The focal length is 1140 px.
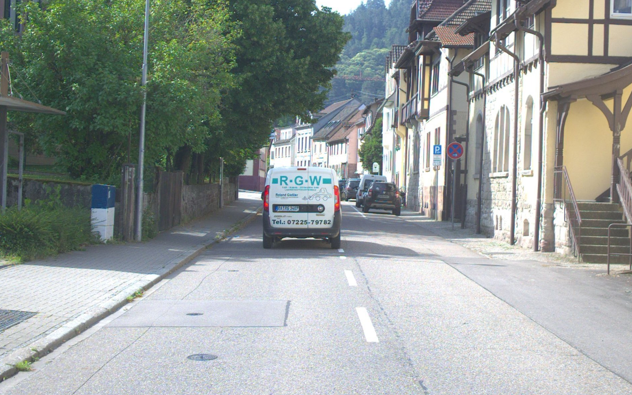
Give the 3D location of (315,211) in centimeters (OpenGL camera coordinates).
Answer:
(-1, -30, -2478)

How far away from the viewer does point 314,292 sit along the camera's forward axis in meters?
15.9

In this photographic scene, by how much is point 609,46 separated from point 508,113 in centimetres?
779

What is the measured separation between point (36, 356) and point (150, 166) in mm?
15281

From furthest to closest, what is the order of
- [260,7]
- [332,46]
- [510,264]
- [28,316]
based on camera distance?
[332,46], [260,7], [510,264], [28,316]

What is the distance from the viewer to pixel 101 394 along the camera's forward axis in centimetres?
822

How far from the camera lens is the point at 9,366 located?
8.98 metres

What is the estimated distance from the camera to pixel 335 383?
8724 mm

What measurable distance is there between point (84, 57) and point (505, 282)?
439 inches

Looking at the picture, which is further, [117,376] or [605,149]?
[605,149]

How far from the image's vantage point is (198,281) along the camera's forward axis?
17274 millimetres

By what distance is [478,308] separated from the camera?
1448cm

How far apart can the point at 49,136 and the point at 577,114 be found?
490 inches

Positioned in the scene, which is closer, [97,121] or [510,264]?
[510,264]

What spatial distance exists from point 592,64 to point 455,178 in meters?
22.1

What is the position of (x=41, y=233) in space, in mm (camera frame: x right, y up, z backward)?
(-4532, -597, -18899)

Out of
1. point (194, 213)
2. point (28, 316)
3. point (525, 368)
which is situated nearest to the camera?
point (525, 368)

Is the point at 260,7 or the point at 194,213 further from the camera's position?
the point at 260,7

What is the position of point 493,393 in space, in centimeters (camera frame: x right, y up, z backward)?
(131, -144, -844)

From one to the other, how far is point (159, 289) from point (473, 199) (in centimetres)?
3185

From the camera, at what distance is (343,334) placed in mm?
11548

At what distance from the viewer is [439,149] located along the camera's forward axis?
55.6m

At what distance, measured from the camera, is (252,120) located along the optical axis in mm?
39328
